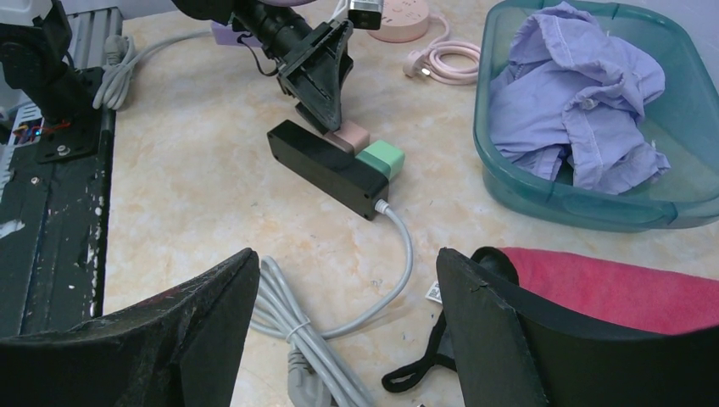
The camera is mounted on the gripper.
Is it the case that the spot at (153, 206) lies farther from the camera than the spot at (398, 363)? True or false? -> true
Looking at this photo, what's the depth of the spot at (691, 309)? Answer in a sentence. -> That's 32.7cm.
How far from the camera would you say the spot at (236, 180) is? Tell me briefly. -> 44.9cm, roughly.
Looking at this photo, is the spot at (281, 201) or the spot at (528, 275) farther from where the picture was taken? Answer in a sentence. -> I'd go with the spot at (281, 201).
